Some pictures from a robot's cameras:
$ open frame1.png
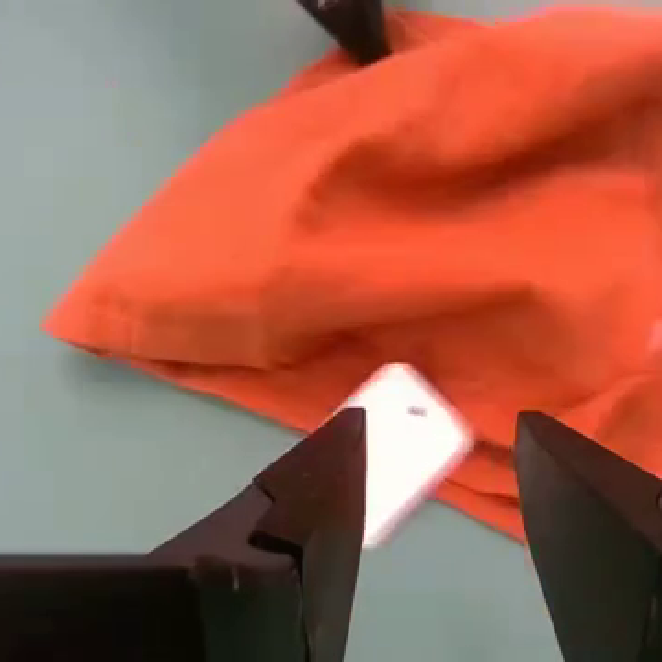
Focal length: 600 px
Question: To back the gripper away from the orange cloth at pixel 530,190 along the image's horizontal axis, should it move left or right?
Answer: left

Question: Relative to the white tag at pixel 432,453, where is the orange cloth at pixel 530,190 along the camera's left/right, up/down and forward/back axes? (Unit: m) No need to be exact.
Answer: 0.04 metres right; 0.10 metres up; 0.03 metres forward

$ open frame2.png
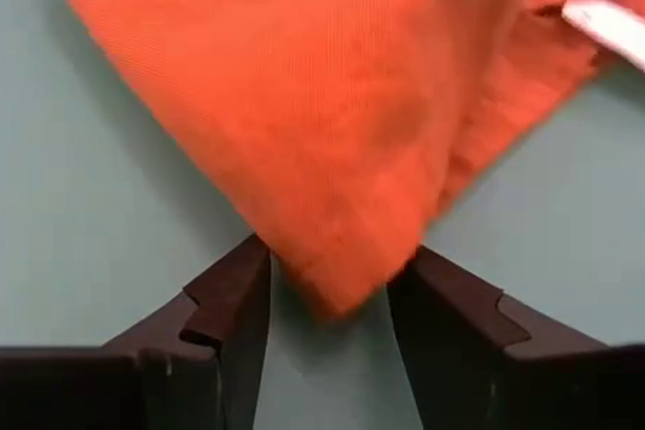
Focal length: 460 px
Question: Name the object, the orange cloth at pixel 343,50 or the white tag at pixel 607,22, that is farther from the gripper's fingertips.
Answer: the white tag

